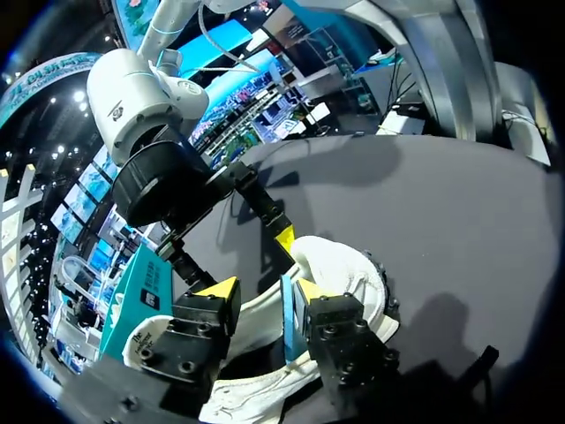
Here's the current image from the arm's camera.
Input: the depth at pixel (267, 230)?
Output: 35.7 cm
Input: What's the z-distance of pixel (325, 108) from the camera?
Output: 276.8 cm
Input: I'm trying to tell which is farther from the camera, pixel (311, 79) or pixel (180, 126).
Output: pixel (311, 79)
Input: Looking at this photo, would you say pixel (304, 269) is nearer to the camera than pixel (381, 250)?
Output: yes
Input: what is distance between pixel (155, 166) and pixel (325, 108)
Output: 331.2 cm
Input: Pixel (155, 166) — depth?
Output: 9.5 cm
